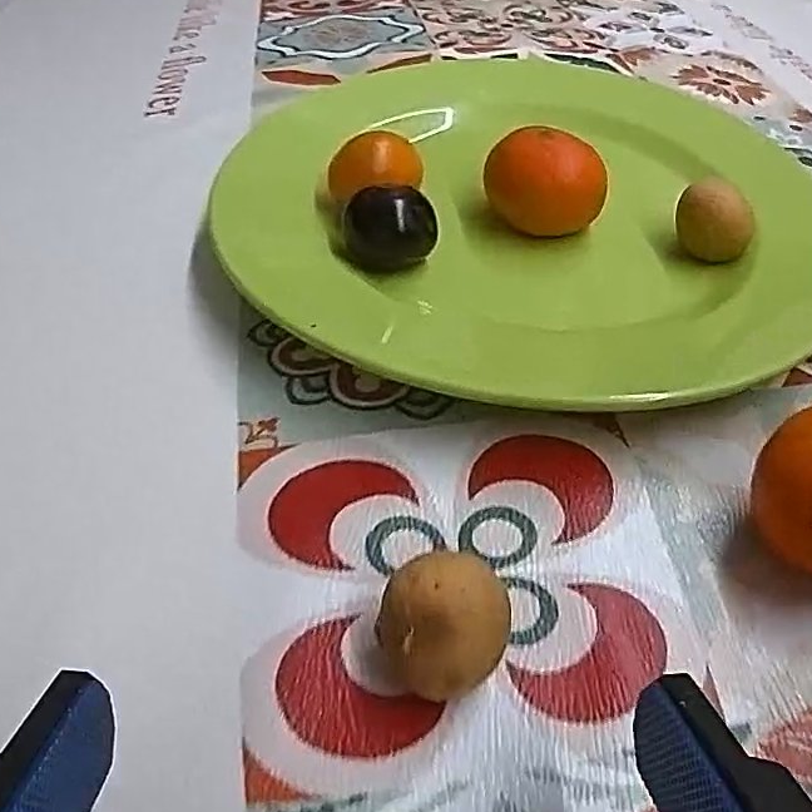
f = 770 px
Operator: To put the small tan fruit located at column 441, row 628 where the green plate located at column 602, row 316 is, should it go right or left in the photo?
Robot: right
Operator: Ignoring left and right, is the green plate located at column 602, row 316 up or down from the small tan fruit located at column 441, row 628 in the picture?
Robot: up
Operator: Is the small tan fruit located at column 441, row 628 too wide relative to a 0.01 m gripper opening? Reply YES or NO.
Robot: YES
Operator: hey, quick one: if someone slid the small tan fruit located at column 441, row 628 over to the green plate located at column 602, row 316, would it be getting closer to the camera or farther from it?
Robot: farther
